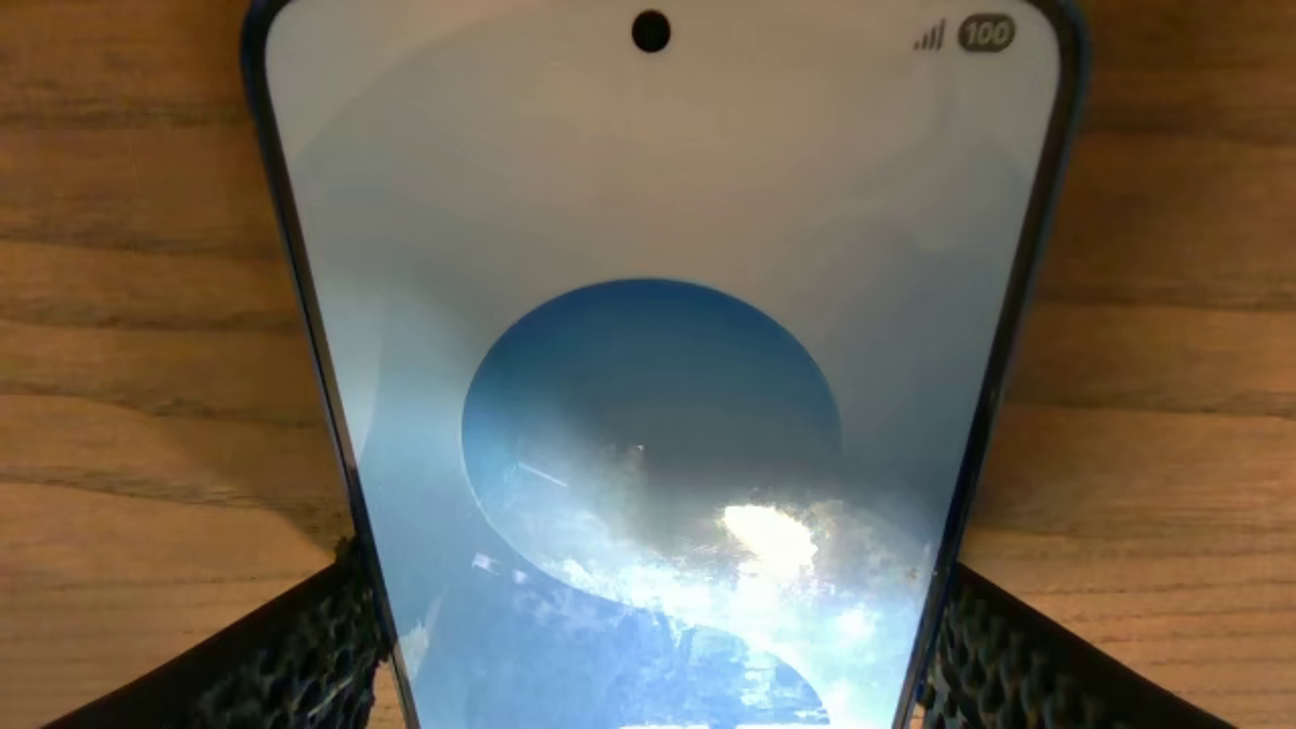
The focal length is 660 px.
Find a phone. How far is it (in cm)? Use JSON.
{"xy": [663, 219], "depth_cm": 6.6}
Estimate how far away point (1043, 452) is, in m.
0.084
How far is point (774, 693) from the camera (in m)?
0.092
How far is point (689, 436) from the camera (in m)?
0.076
